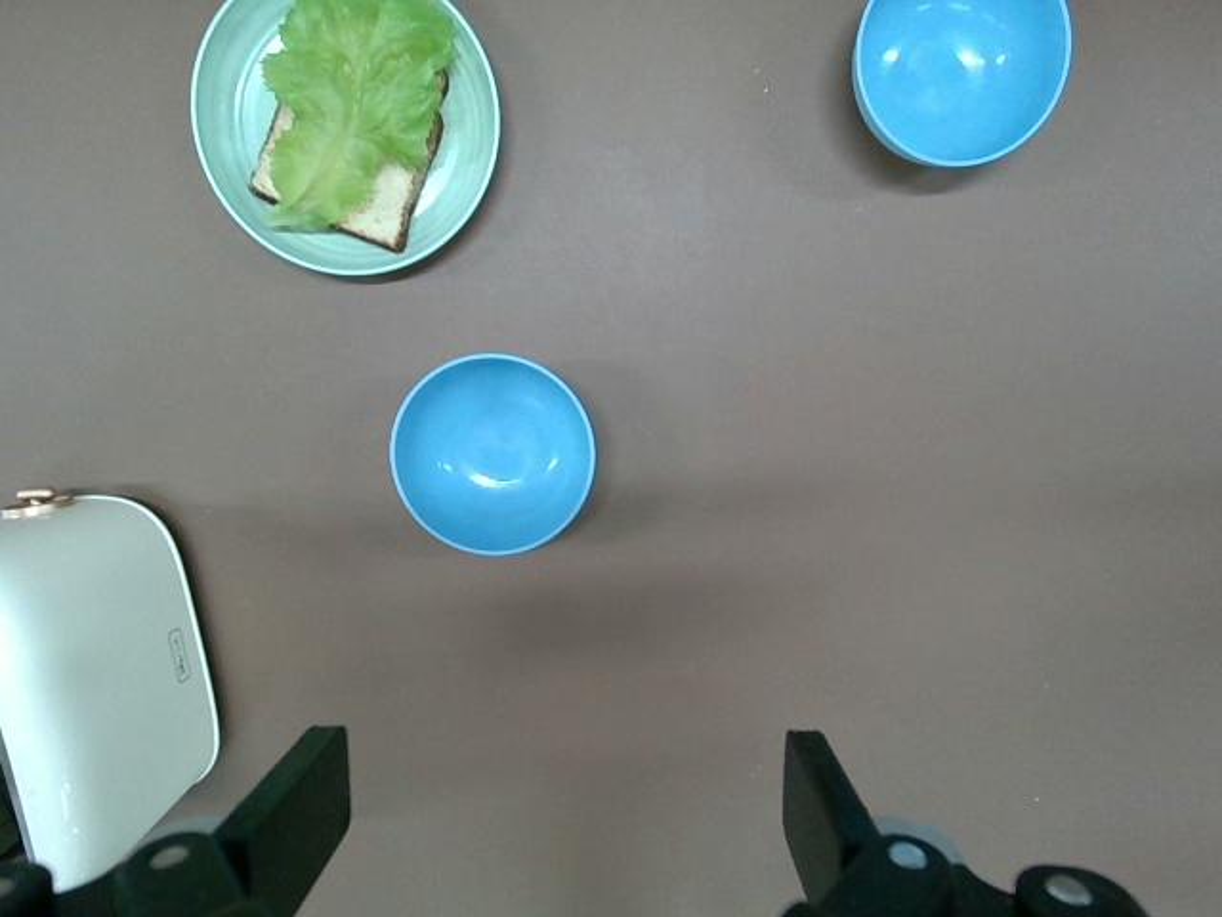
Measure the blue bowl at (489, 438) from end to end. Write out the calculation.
Actual span ≈ 13.4 cm
Edge pixels: (390, 454), (594, 454)
Span in pixels = 594 − 390 = 204 px
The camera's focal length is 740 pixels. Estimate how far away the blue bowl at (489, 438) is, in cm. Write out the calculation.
Depth = focal length × actual span / span in pixels = 740 × 13.4 / 204 = 48.6 cm
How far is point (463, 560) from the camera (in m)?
0.551
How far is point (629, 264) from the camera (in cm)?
51.9
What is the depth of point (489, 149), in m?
0.485
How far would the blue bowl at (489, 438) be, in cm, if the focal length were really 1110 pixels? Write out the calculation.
Depth = focal length × actual span / span in pixels = 1110 × 13.4 / 204 = 72.9 cm
